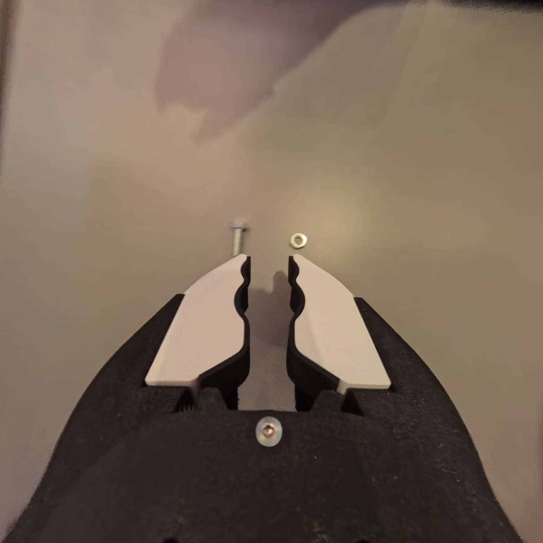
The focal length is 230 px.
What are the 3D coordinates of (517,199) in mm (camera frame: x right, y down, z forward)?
(209, -61, 194)

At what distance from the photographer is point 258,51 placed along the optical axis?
20.7cm

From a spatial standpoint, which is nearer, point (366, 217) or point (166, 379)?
point (166, 379)

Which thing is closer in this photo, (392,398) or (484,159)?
(392,398)

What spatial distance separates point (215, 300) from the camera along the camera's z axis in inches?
3.61

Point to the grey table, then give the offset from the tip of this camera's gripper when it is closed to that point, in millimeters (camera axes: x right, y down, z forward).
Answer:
[411, 205], offset (124, -50, 56)

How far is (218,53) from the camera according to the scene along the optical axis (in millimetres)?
209

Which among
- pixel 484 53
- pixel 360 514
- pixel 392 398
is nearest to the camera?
pixel 360 514

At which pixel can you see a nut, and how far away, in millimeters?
(298, 239), 210 millimeters

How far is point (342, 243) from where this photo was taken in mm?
206

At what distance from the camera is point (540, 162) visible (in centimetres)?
19.2

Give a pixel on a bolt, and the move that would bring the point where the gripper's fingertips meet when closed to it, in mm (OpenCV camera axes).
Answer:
[237, 238], offset (-30, -22, 63)

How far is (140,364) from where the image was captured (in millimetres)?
66

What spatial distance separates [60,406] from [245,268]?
0.878ft

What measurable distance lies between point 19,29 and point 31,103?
0.238 ft

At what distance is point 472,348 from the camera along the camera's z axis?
199mm

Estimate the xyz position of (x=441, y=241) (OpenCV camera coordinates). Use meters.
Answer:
(0.149, -0.026, 0.200)

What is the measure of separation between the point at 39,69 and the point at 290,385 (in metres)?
0.391

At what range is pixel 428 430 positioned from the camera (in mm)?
54

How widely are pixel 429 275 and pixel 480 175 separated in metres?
0.095
